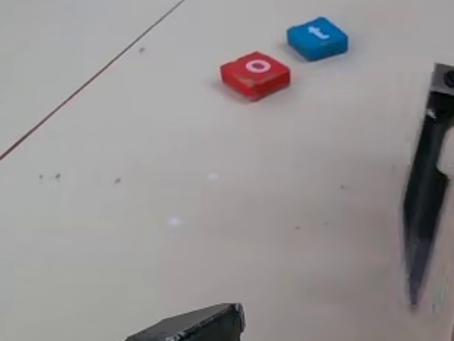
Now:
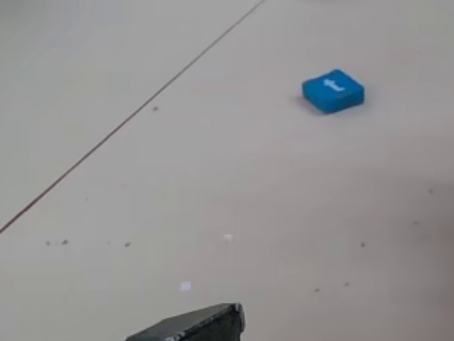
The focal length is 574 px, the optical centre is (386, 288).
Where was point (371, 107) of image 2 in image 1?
[356, 56]
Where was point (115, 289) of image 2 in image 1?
[106, 222]
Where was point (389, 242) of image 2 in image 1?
[367, 185]
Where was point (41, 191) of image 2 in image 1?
[31, 129]
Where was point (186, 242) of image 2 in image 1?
[174, 180]
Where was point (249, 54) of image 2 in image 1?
[234, 0]
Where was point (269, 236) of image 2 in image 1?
[253, 177]
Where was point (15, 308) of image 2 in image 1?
[10, 237]
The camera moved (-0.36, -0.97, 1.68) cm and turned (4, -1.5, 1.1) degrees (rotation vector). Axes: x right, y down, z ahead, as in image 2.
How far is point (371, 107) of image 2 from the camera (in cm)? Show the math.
In image 1: (356, 56)
Lens distortion: small
Without the rotation = (356, 56) rotated by (-4, 1.5, -1.1) degrees = (368, 102)
Parallax in y = 102 - 107 = -5 px, too small to triangulate
Estimated depth ~ 35.5 cm
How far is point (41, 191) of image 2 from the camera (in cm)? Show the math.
In image 1: (31, 129)
Lens distortion: too large to triangulate
Estimated depth ~ 27.5 cm
